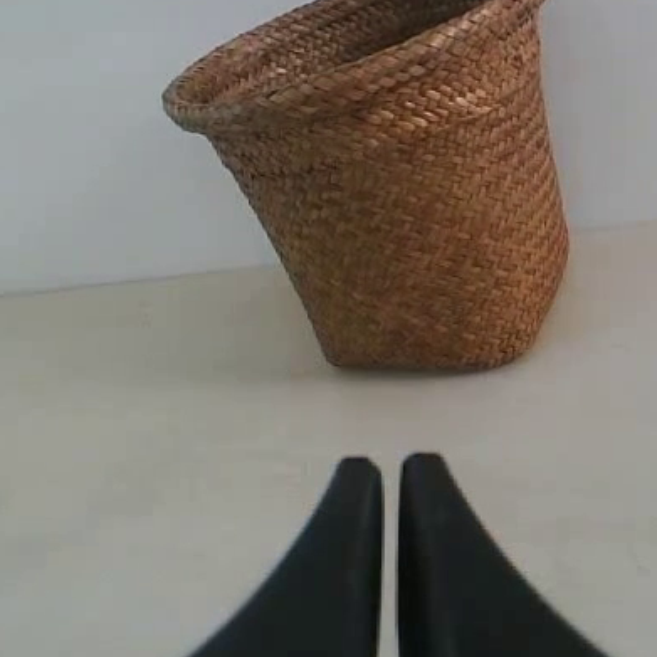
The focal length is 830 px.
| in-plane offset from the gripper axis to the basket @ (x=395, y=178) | 0.3 in right and 1.4 in down |
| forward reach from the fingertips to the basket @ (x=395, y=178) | 14.9 in |
